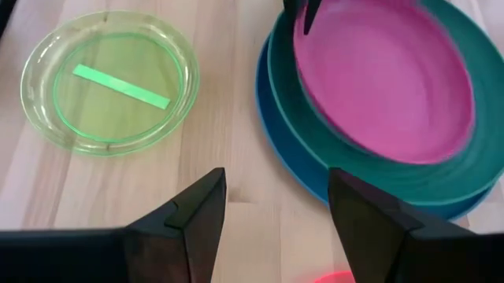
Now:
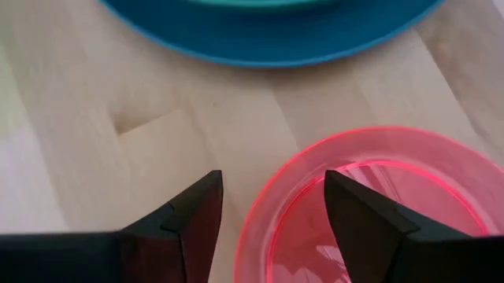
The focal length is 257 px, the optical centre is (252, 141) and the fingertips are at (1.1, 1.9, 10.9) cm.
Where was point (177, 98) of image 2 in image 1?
[274, 198]
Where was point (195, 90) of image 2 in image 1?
[286, 199]
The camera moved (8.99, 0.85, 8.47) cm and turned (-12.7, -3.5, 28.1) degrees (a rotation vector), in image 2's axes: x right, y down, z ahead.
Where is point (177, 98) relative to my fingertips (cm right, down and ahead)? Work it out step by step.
In image 1: (274, 198)
Lens distortion: small
Corrected for the turn = (274, 198) rotated by (12.7, 3.5, -28.1) degrees = (299, 122)
Disparity in x = 299 - 177 = 122 px
Pixels from centre = 299 - 252 = 47 px
Depth = (focal length · move right - pixels from centre · move ahead) / disparity = (257 · 8.99 - 47 · 8.47) / 122 = (2310.43 - 398.09) / 122 = 1912.34 / 122 = 15.7 cm
Right of the camera = (x - centre x) · depth / focal length = (177 - 252) · 15.7 / 257 = -4.6 cm
Down from the camera = (y - centre y) · depth / focal length = (98 - 141) · 15.7 / 257 = -2.6 cm
Offset = (right, down, depth) - fingertips = (-4.6, -2.6, 15.7) - (1.1, 1.9, 10.9) = (-5.7, -4.5, 4.8) cm
Between the fingers? no
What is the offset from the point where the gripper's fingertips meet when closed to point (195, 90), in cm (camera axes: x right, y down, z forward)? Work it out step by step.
In image 1: (286, 199)
Lens distortion: small
Corrected for the turn = (286, 199) rotated by (12.7, 3.5, -28.1) degrees = (310, 117)
Disparity in x = 310 - 195 = 115 px
Pixels from centre = 310 - 252 = 58 px
Depth = (focal length · move right - pixels from centre · move ahead) / disparity = (257 · 8.99 - 58 · 8.47) / 115 = (2310.43 - 491.26) / 115 = 1819.17 / 115 = 15.8 cm
Right of the camera = (x - centre x) · depth / focal length = (195 - 252) · 15.8 / 257 = -3.5 cm
Down from the camera = (y - centre y) · depth / focal length = (90 - 141) · 15.8 / 257 = -3.1 cm
Offset = (right, down, depth) - fingertips = (-3.5, -3.1, 15.8) - (1.1, 1.9, 10.9) = (-4.6, -5.0, 4.9) cm
Between the fingers? no
